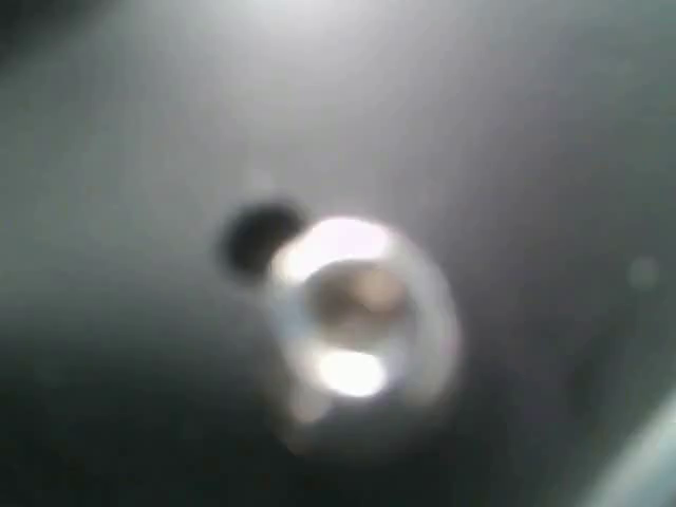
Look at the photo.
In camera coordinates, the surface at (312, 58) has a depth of 50 cm.
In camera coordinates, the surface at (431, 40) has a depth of 51 cm.
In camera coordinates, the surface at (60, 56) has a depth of 51 cm.
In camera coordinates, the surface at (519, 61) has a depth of 50 cm.
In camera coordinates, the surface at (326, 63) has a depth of 50 cm.
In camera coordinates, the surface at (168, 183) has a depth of 45 cm.
